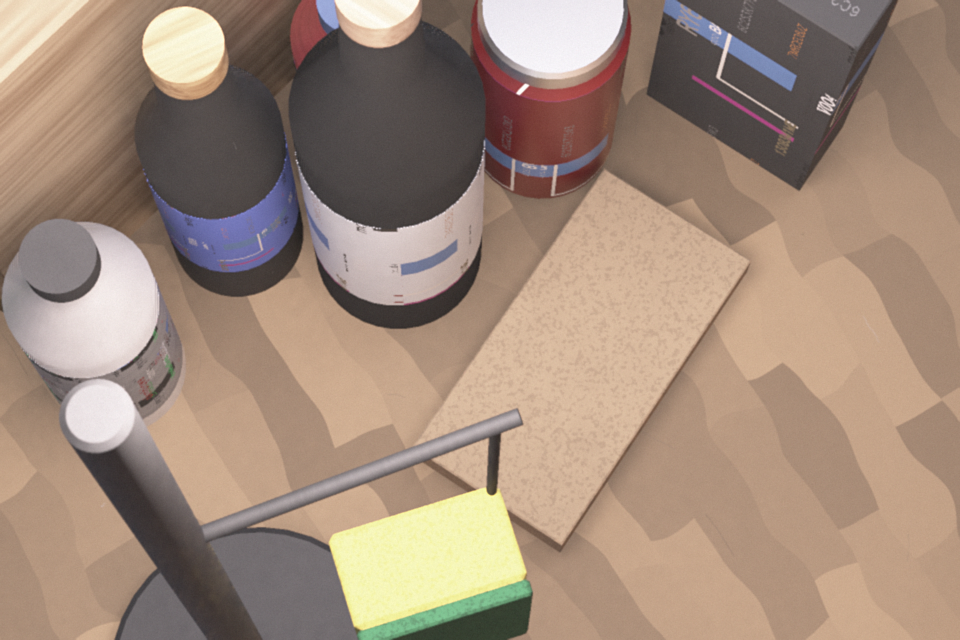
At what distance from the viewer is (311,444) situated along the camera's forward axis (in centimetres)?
109.8

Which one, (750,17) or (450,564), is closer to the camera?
(450,564)

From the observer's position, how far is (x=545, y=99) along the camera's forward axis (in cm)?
100.2

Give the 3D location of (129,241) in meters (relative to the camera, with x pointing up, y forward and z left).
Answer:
(0.032, 0.995, 0.142)

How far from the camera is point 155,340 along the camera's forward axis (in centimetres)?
101.5

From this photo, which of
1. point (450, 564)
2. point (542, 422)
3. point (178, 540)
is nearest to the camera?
point (178, 540)

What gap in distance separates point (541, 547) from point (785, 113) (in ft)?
0.717

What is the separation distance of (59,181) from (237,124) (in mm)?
94

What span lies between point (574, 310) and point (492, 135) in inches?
3.47

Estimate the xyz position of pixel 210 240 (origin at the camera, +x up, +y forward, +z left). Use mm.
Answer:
(33, 1034, 114)

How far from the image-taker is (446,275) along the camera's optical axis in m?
1.055

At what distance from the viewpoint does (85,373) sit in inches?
39.10

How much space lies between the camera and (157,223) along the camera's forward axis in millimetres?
1126

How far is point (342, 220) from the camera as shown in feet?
3.194

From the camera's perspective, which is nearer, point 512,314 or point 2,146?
point 2,146

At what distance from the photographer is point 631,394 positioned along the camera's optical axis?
3.559 feet

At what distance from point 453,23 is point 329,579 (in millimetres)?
271

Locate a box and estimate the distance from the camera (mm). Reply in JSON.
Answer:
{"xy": [586, 354], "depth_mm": 1090}
